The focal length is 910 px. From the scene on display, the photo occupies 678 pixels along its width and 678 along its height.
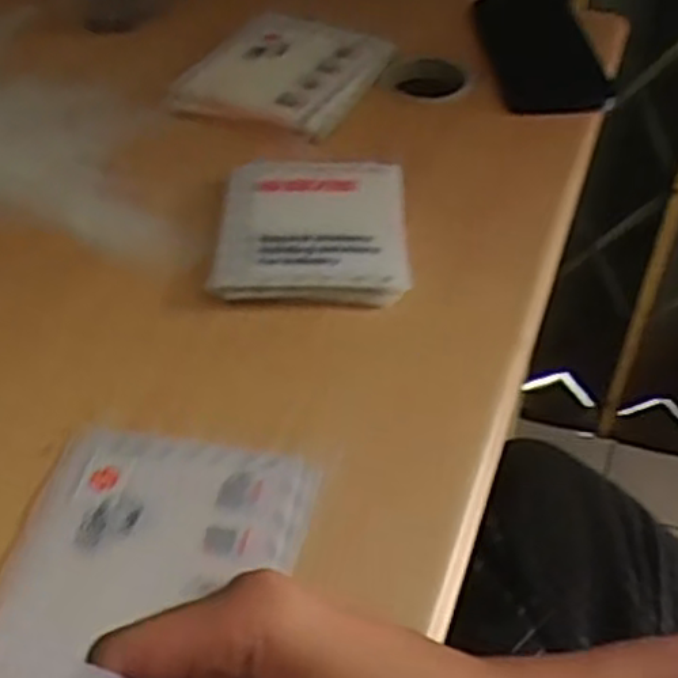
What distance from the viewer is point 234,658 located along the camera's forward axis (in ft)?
0.76

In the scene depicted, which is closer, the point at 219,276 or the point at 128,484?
the point at 128,484

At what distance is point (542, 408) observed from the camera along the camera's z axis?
1.43 m

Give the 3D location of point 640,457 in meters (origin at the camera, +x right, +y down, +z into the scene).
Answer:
(0.455, 0.179, 1.366)

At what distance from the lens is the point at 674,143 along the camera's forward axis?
3.534 ft

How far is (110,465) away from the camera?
15.99 inches

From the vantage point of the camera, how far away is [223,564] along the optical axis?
37.3 cm

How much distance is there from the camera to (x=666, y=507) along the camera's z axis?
1.31 meters

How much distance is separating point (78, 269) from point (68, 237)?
0.04 meters

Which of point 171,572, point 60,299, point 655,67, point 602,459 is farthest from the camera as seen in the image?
point 602,459

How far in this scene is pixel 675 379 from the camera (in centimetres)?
131.7

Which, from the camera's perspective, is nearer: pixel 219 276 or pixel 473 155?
pixel 219 276

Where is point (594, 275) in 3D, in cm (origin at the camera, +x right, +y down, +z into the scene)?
(34.9, -8.7, 124.0)

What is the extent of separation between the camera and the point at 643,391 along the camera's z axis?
4.505 feet

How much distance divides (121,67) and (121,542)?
45.1cm

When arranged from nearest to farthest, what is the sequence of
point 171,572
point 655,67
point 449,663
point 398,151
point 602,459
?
point 449,663, point 171,572, point 398,151, point 655,67, point 602,459

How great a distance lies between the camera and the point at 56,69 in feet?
2.31

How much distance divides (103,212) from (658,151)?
770mm

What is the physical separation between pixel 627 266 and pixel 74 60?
798 mm

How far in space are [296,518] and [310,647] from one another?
0.15 m

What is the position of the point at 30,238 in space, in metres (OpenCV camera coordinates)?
(-0.174, -0.057, 0.511)

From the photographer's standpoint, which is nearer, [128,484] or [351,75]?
[128,484]
